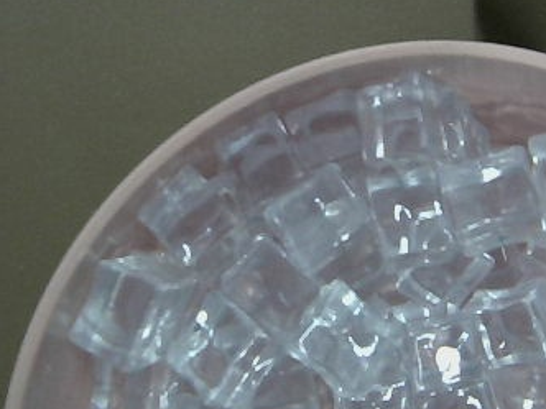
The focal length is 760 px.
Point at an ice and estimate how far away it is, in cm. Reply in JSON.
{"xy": [130, 317], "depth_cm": 20.0}
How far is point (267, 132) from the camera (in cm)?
21.0
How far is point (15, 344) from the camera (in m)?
0.261
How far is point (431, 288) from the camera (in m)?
0.226
